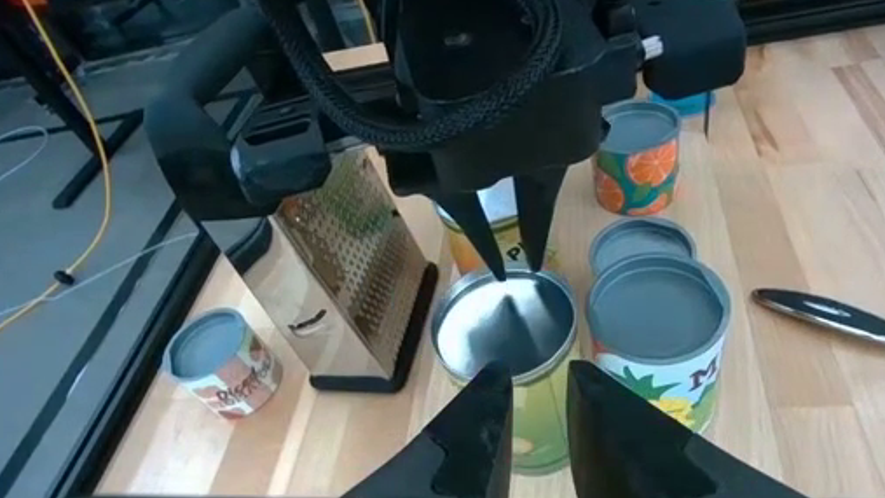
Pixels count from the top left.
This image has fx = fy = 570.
Figure out the distance from the fingertips to the green can near (x=503, y=322).
approximately 154 mm
